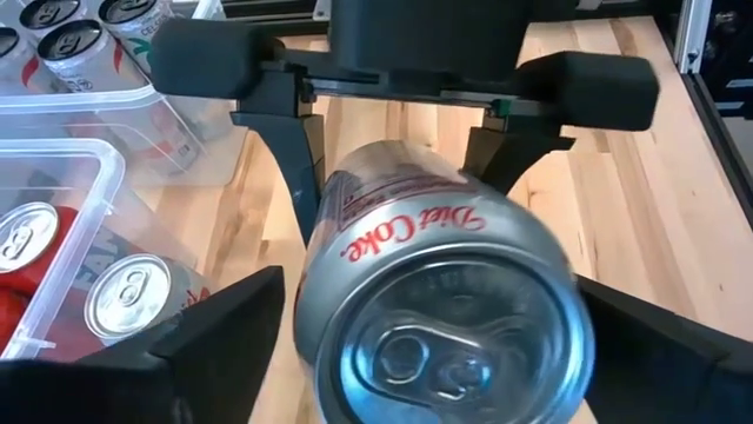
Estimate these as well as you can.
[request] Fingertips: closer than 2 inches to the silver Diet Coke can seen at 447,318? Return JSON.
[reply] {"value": true}
